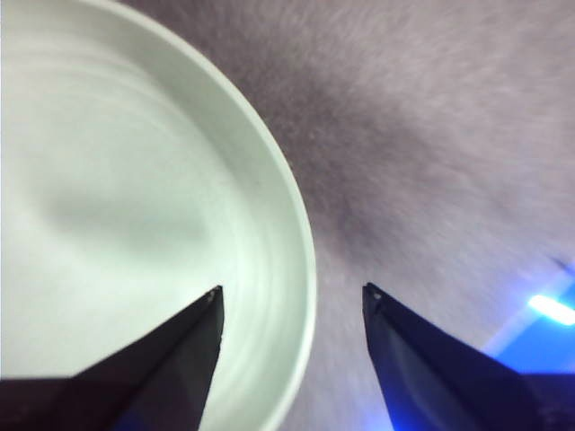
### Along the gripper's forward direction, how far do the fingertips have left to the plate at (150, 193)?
0.05m

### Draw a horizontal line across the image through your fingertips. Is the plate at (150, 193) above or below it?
above

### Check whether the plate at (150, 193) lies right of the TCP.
no

